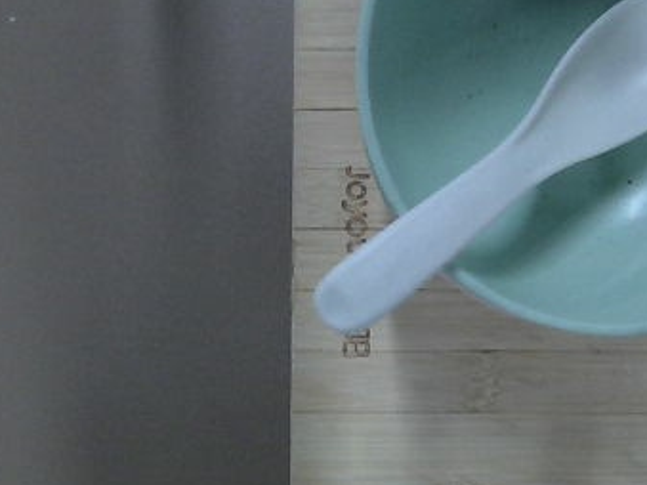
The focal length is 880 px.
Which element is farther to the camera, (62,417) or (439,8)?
(62,417)

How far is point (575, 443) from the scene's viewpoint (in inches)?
12.21

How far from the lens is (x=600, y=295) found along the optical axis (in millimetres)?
243

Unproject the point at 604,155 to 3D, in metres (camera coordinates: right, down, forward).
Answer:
(0.087, -0.027, 0.268)

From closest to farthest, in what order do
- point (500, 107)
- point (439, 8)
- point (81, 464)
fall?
point (439, 8), point (500, 107), point (81, 464)

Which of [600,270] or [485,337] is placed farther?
[485,337]

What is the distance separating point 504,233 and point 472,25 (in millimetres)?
63

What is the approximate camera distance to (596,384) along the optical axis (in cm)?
31.1

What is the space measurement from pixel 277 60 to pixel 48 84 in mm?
90

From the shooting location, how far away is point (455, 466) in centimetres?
31.5

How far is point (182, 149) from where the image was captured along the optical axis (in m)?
0.350

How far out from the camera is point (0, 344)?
0.352m

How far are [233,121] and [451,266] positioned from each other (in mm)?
153

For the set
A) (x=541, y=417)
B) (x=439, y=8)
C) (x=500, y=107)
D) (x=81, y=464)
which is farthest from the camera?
(x=81, y=464)

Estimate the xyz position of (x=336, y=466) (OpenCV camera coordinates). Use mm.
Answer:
(5, 82, 320)

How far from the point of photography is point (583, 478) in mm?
309

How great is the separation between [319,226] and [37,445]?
0.136 m

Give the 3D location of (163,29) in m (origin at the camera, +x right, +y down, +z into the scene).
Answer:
(-0.062, -0.083, 0.356)

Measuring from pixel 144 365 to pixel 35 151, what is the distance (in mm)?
94

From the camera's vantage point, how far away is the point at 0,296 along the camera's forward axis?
13.92 inches

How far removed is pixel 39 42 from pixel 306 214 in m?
0.129

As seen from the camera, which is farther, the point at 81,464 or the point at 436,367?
the point at 81,464

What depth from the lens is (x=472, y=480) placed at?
12.34 inches
